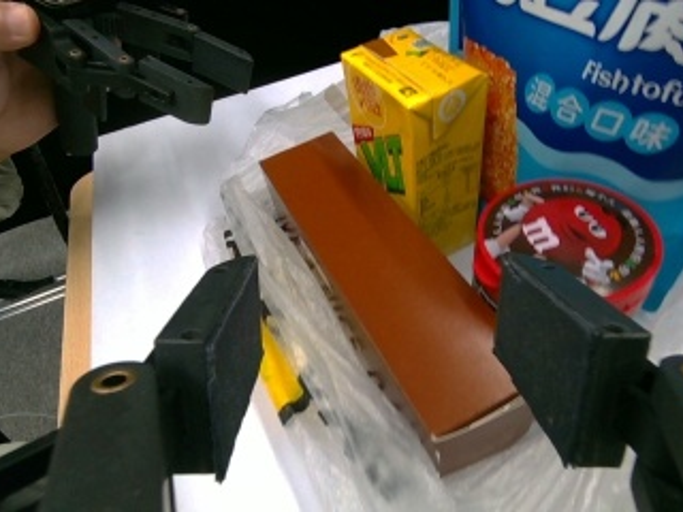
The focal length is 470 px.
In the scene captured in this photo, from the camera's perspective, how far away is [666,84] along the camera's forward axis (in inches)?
5.98

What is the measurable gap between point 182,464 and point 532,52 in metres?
0.196

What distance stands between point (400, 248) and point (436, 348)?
0.053 m

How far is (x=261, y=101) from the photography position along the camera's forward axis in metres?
0.422

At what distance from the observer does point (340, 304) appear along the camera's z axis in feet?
0.679

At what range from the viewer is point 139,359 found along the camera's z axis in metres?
0.258

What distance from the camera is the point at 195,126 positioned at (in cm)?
41.0

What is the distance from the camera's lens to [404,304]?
0.188 m

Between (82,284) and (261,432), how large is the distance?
0.582ft

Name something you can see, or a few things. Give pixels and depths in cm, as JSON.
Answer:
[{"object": "brown box", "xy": [385, 289], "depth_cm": 19.4}]

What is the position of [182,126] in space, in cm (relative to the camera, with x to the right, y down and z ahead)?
(-14.2, -11.5, 41.3)

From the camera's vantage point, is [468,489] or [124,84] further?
[124,84]

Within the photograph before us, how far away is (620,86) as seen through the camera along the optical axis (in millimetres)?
163

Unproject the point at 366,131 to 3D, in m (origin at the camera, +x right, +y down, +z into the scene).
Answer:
(0.013, -0.066, 0.245)

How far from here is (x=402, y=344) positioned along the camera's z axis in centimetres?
17.5

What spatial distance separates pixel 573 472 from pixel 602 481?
0.039 ft

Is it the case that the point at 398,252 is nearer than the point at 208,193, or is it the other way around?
the point at 398,252

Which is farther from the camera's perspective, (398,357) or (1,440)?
(1,440)
